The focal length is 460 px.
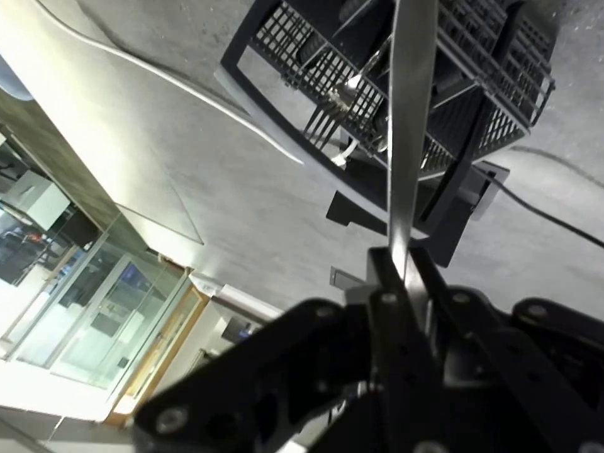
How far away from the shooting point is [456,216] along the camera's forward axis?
2.252 ft

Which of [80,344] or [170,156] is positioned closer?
[170,156]

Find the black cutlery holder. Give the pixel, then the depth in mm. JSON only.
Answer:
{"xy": [482, 38], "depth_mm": 351}

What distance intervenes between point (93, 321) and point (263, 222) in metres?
5.61

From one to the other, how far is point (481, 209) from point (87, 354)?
6.18 m

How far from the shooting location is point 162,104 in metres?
0.85

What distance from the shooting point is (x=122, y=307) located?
6.14 m

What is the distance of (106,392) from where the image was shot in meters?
5.87

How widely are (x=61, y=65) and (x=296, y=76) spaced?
69.7cm

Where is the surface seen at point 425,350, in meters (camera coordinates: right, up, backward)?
(0.026, -0.026, -0.097)

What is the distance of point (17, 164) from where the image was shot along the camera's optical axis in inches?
214.54

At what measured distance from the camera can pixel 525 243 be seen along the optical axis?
0.68m

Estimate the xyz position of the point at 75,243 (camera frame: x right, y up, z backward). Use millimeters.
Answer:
(-2920, -216, -6034)

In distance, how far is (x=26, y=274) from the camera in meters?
5.61

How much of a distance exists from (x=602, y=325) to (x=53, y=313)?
6.51 metres

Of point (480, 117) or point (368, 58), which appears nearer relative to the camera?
point (368, 58)

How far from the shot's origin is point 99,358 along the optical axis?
5904 millimetres

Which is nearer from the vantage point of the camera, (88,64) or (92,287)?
(88,64)
